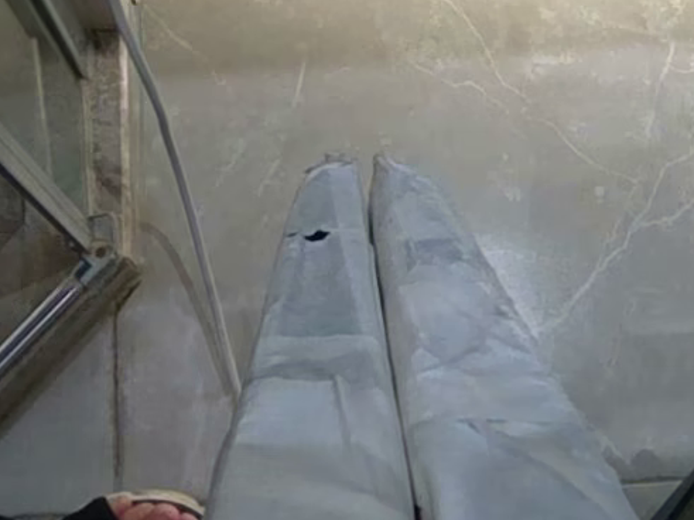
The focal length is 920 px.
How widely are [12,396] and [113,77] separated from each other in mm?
253

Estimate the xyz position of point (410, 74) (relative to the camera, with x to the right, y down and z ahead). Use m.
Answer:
(0.051, -0.150, 0.745)

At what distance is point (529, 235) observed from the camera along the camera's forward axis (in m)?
0.717

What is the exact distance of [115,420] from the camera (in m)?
0.672

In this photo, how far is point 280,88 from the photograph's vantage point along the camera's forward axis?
738mm

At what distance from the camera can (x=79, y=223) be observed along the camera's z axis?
616 millimetres

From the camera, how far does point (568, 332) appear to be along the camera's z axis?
0.701 metres

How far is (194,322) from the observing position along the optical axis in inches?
27.26

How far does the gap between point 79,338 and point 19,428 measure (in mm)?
80

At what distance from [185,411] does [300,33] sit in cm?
31.8

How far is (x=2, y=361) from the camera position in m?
0.634

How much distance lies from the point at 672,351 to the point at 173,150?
41.0cm

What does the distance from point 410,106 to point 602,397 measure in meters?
0.267

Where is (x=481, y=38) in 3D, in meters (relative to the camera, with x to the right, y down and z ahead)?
(0.109, -0.181, 0.754)

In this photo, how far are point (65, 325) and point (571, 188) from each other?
1.308 feet

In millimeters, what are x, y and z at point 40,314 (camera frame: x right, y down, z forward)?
(-220, 39, 644)

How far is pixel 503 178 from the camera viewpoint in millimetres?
727

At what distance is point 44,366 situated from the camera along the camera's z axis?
0.659 metres
